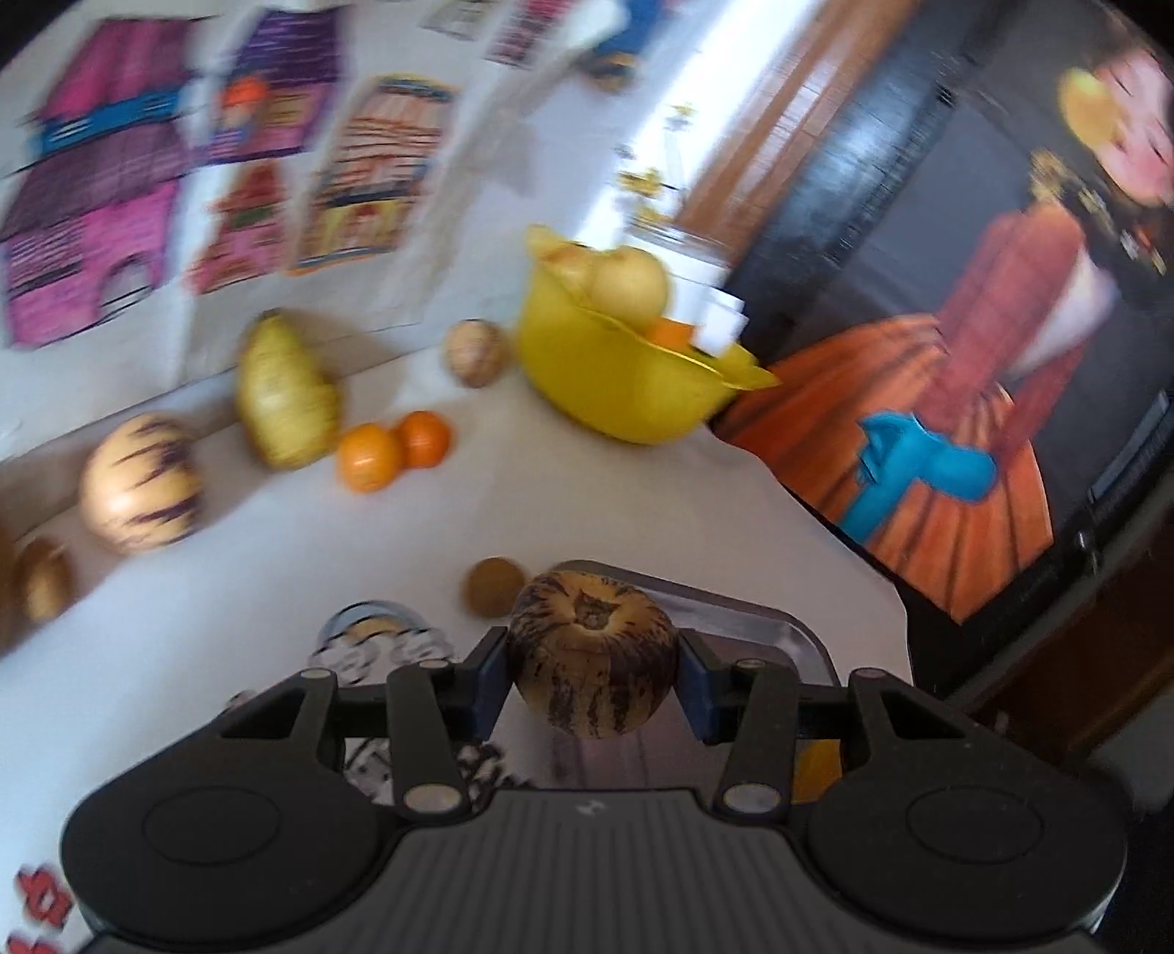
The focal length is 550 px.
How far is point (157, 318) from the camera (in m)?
0.144
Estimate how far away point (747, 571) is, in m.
0.377
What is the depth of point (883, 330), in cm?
62.8
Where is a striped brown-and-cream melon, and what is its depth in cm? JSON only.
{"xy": [593, 647], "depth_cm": 12.9}
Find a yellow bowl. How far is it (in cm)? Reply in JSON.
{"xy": [642, 392], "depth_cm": 35.0}
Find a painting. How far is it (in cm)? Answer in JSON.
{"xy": [373, 183], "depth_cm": 20.3}
